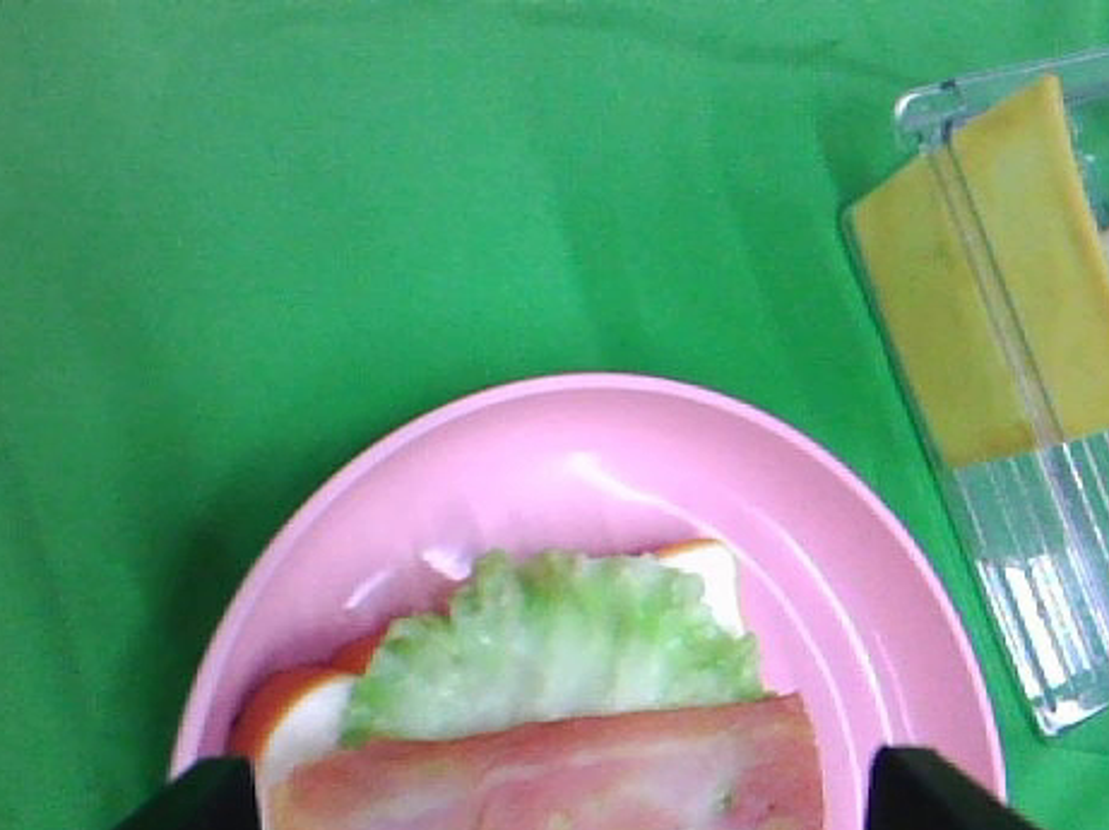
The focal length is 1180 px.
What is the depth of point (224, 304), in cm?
26.8
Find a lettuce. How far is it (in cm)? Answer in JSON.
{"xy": [549, 636], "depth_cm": 26.1}
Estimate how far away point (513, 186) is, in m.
0.308
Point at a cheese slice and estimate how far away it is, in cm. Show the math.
Pixel: (992, 402)
Endpoints: (950, 143), (1053, 441)
Apparent size = sqrt((1053 - 950)**2 + (441 - 143)**2) = 315 px
Real size ~ 8.3 cm
Distance = focal length * real size / apparent size = 1180 * 8.3 / 315 = 31.1 cm
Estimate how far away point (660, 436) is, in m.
0.291
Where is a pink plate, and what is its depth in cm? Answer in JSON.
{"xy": [602, 463], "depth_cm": 29.0}
